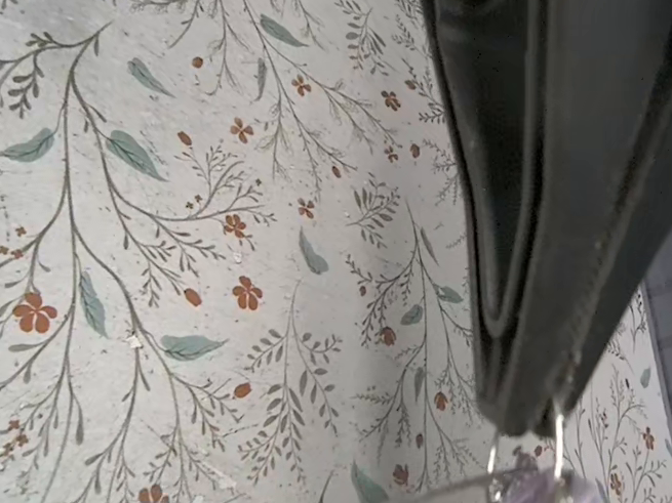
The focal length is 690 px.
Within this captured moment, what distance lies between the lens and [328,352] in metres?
0.41

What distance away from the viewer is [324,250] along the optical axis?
43.2 centimetres

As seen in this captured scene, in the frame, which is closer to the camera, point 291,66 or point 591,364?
point 591,364

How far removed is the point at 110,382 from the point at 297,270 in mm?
113

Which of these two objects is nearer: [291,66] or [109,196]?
[109,196]

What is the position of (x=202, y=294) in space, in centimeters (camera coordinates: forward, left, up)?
(37.7, 6.0, -1.9)

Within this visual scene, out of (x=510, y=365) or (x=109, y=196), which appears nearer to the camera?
(x=510, y=365)

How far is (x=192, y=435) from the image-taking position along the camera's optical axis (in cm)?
35.0

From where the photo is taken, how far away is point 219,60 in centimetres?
43.7

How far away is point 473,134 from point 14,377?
257 millimetres

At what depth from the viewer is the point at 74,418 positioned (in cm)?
32.5

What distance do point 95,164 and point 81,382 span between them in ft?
0.32

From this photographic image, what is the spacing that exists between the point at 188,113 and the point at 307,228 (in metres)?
0.09

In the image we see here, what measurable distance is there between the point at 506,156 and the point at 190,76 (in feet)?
1.09

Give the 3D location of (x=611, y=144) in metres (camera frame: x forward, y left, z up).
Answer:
(0.081, -0.034, 0.013)

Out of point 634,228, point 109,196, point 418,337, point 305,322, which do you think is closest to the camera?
point 634,228

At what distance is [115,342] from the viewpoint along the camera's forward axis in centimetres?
34.5

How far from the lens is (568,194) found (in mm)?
83

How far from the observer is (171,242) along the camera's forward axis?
378mm

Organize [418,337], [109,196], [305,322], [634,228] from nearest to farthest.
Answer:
[634,228], [109,196], [305,322], [418,337]

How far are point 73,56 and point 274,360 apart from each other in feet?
0.56

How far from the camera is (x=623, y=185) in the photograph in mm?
84

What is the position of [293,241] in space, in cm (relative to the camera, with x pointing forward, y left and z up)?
(42.2, 2.0, 0.6)
